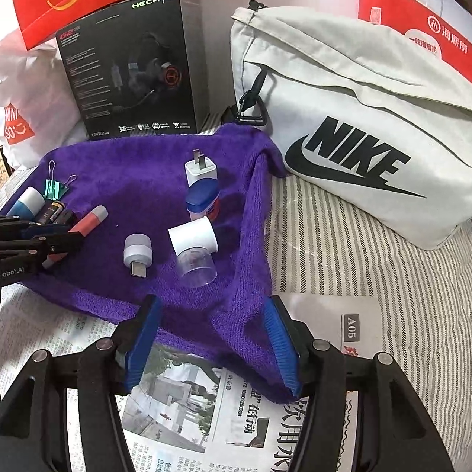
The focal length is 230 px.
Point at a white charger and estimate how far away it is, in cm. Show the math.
Position in the image: (201, 171)
Opposite edges: (184, 170), (213, 162)
Apparent span = √((213 − 184)² + (170 − 162)²) = 30 px
True span ≈ 2.9 cm
Distance from the camera = focal length × true span / apparent span = 230 × 2.9 / 30 = 22.2 cm
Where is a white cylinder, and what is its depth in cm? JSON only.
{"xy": [194, 235], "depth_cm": 16.2}
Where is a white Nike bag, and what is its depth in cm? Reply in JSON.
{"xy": [375, 129], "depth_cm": 13.4}
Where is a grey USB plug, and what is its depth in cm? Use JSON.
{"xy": [137, 252], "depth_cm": 16.5}
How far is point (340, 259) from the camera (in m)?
0.175
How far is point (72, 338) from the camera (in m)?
0.150
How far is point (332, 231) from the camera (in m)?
0.194
